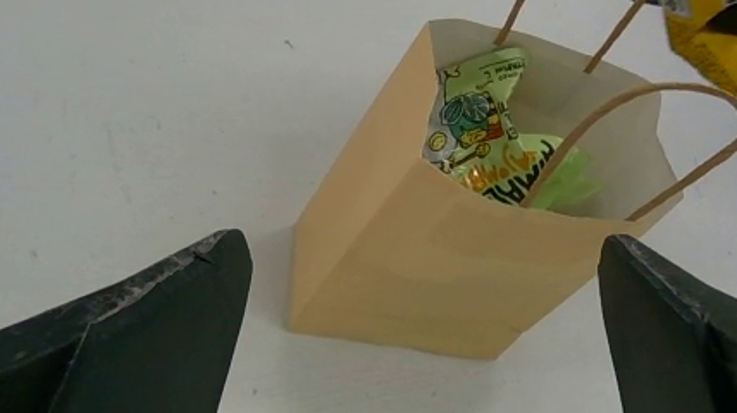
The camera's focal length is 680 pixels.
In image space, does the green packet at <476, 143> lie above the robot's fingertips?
Yes
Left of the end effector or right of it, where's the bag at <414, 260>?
Left
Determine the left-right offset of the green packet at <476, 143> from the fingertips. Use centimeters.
2.1 cm to the right
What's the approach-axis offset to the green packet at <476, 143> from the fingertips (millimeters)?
156 mm
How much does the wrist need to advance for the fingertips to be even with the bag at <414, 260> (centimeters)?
9.6 cm
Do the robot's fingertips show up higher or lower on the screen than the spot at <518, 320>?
Higher
